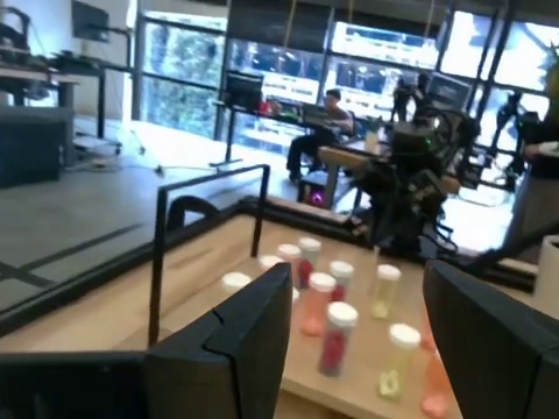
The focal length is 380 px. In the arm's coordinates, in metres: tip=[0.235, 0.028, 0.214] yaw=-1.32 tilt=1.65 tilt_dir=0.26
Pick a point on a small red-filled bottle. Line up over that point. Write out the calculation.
Small red-filled bottle: pixel (323, 283)
Going straight down, the gripper lands: below the picture
Offset right in the picture: about 0.016 m
Offset up in the picture: about 0.239 m
Picture right, in the arm's axes = (cos(yaw), sin(yaw)) = (cos(-1.32), sin(-1.32)) = (0.248, -0.969)
Picture up, in the arm's axes = (-sin(yaw), cos(yaw)) = (0.969, 0.248)
Move = offset right * picture right + offset up * picture up = 0.016 * (0.248, -0.969) + 0.239 * (0.969, 0.248) = (0.236, 0.044) m
Goal = tip + move = (0.235, 0.028) + (0.236, 0.044) = (0.471, 0.072) m
Length of the move = sqrt(0.236^2 + 0.044^2) = 0.240 m
Lined up before the move (within 0.02 m)? 0.240 >= 0.02, so no
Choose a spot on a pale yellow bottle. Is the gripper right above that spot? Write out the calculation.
Pale yellow bottle: pixel (387, 272)
Going straight down, the gripper lands: below the picture
Offset right in the picture: about 0.088 m
Offset up in the picture: about 0.289 m
Picture right, in the arm's axes = (cos(yaw), sin(yaw)) = (cos(-1.32), sin(-1.32)) = (0.248, -0.969)
Picture up, in the arm's axes = (-sin(yaw), cos(yaw)) = (0.969, 0.248)
Move = offset right * picture right + offset up * picture up = 0.088 * (0.248, -0.969) + 0.289 * (0.969, 0.248) = (0.302, -0.014) m
Goal = tip + move = (0.235, 0.028) + (0.302, -0.014) = (0.537, 0.014) m
Length of the move = sqrt(0.302^2 + (-0.014)^2) = 0.302 m
Lined up (within 0.02 m)? 0.302 >= 0.02, so no
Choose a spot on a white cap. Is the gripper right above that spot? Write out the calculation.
White cap: pixel (405, 336)
Going straight down, the gripper lands: below the picture
Offset right in the picture: about 0.084 m
Offset up in the picture: about 0.168 m
Picture right, in the arm's axes = (cos(yaw), sin(yaw)) = (cos(-1.32), sin(-1.32)) = (0.248, -0.969)
Picture up, in the arm's axes = (-sin(yaw), cos(yaw)) = (0.969, 0.248)
Move = offset right * picture right + offset up * picture up = 0.084 * (0.248, -0.969) + 0.168 * (0.969, 0.248) = (0.184, -0.040) m
Goal = tip + move = (0.235, 0.028) + (0.184, -0.040) = (0.419, -0.012) m
Length of the move = sqrt(0.184^2 + (-0.040)^2) = 0.188 m
Lined up (within 0.02 m)? 0.188 >= 0.02, so no
